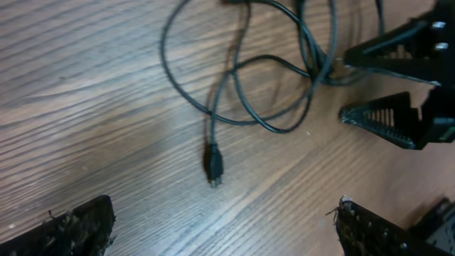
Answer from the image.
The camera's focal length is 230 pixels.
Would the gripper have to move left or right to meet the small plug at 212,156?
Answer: Left
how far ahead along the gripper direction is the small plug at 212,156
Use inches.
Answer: 4.5 in
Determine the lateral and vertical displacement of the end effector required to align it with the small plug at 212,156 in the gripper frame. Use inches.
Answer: 0.6 in left / 1.9 in down
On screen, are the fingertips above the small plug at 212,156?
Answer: No
